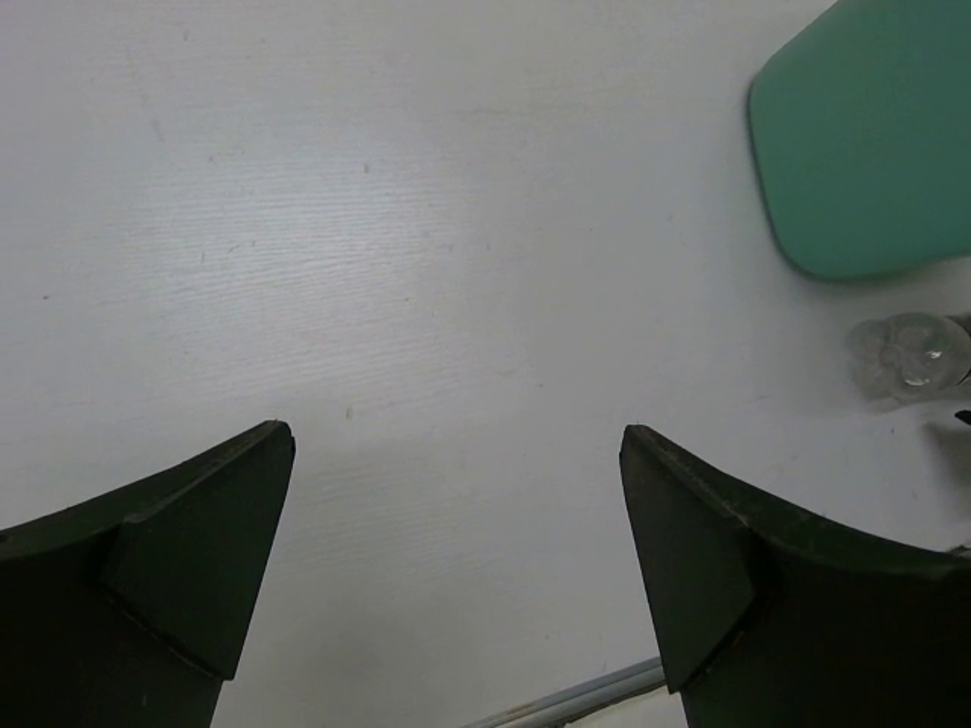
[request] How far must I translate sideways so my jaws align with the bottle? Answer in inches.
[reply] right 12.5in
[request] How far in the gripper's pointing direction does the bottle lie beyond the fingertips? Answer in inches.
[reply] 7.7in
